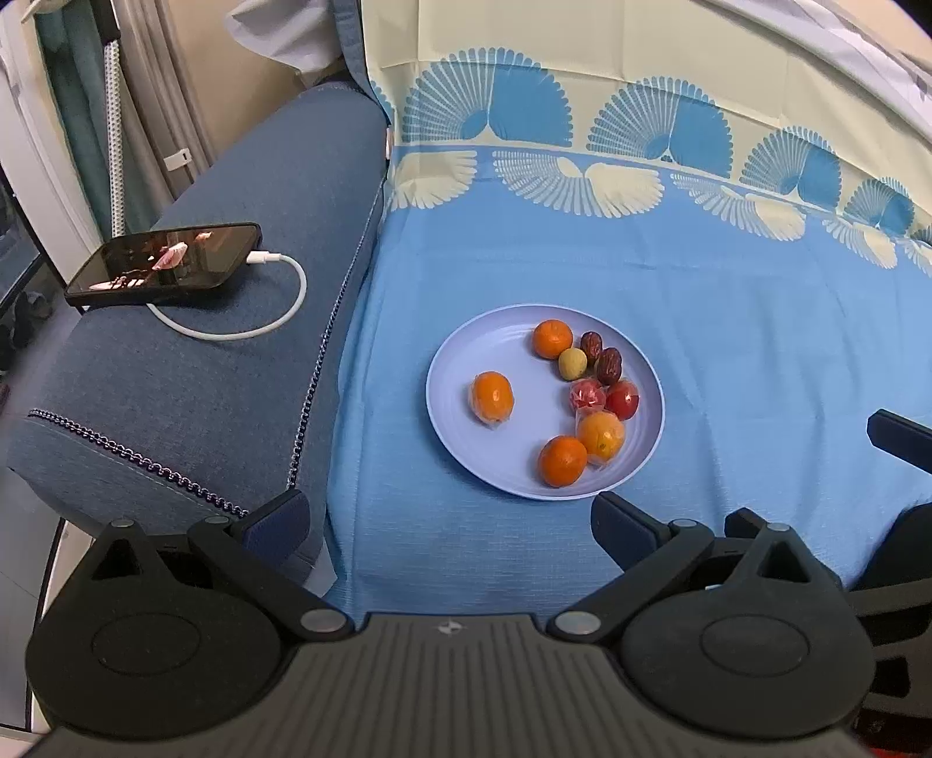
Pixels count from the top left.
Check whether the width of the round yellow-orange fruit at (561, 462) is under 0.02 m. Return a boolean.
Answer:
False
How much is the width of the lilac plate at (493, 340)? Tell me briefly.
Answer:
roughly 0.20 m
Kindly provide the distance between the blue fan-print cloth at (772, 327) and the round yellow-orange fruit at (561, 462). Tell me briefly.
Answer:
About 0.35 m.
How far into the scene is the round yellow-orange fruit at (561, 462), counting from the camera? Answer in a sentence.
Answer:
It's 0.30 m away.
